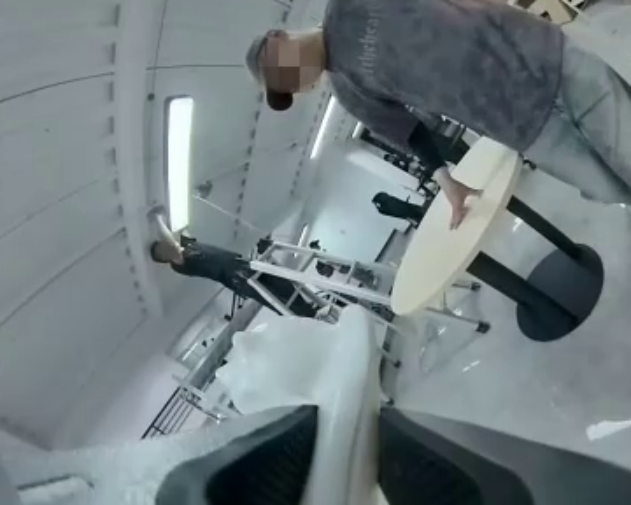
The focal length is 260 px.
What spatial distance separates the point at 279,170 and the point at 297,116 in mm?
941

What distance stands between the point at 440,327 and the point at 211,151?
2.813 meters

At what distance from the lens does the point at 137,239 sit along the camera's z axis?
2069 mm

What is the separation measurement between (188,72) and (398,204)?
95.78 inches

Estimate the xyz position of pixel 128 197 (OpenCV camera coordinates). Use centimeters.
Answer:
(-141.4, -43.4, 183.2)

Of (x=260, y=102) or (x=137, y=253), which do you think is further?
(x=260, y=102)

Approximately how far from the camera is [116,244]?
2048mm

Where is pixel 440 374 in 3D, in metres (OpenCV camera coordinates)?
(0.894, 0.875, 1.657)

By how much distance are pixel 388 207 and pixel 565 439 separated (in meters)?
2.760

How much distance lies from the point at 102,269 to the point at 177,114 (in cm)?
143.1

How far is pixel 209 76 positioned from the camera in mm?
2056

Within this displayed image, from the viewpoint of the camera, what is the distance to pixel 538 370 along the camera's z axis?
862 millimetres

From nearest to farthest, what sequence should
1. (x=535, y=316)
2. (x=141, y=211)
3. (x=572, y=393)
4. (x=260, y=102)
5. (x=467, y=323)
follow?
(x=572, y=393)
(x=535, y=316)
(x=467, y=323)
(x=141, y=211)
(x=260, y=102)

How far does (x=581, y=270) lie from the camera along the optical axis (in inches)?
34.61

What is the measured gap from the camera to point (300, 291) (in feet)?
7.601

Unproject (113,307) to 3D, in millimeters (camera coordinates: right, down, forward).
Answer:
(-1995, 495, 2283)

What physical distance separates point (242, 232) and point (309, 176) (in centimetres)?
191.1

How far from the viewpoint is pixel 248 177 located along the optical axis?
3621mm

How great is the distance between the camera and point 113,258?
206.6cm

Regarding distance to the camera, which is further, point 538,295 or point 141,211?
point 141,211

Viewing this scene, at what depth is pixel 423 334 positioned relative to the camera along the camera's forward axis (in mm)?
2313

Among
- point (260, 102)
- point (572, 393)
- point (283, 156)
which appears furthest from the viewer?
point (283, 156)

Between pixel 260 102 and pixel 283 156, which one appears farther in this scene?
pixel 283 156
